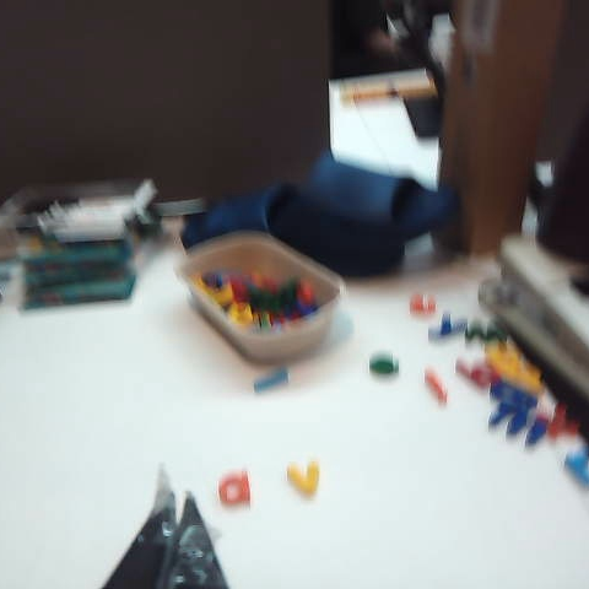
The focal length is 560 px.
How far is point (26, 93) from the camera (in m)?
0.714
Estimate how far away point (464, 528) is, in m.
0.335
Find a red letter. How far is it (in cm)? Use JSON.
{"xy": [236, 488], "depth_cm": 38.1}
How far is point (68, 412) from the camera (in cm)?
47.4
